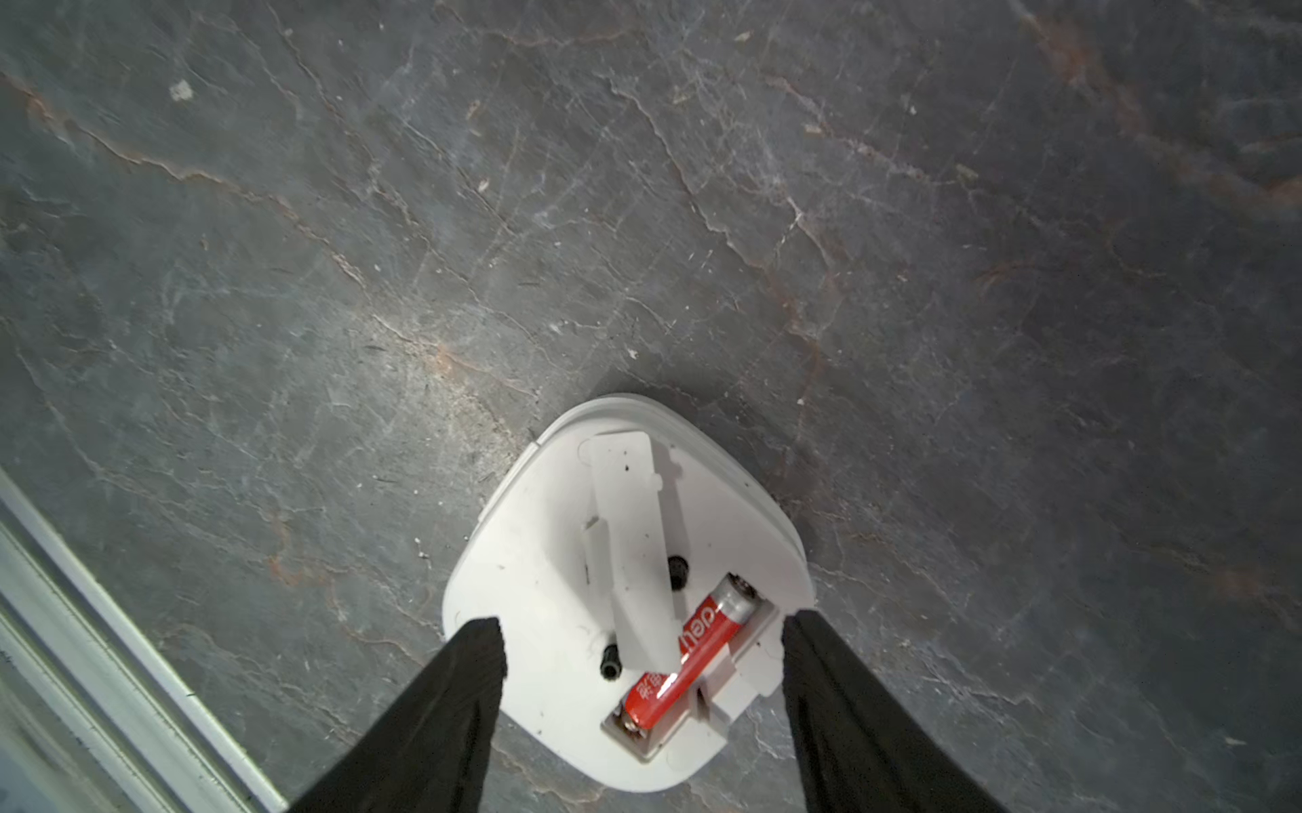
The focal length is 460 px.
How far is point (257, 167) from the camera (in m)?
0.154
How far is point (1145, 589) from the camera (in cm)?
15.4
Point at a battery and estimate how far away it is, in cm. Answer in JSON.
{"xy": [730, 605], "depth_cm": 12.3}
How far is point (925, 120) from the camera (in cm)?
13.9
